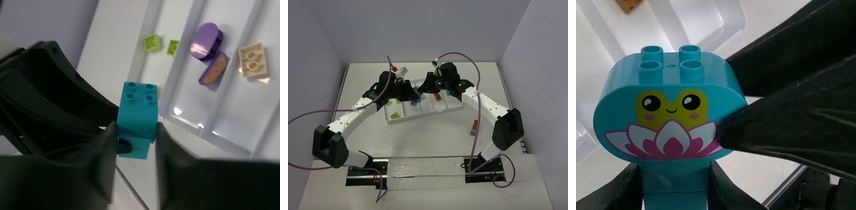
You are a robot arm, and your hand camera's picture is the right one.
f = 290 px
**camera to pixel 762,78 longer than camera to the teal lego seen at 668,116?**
yes

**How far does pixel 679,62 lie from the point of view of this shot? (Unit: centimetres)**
It's roughly 12.2cm from the lens.

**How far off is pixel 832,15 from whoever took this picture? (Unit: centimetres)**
The camera is 12.9cm from pixel 832,15.

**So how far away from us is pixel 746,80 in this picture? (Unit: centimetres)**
Pixel 746,80 sits about 14.2cm away.

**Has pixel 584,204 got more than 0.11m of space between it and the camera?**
no

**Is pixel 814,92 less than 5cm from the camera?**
no

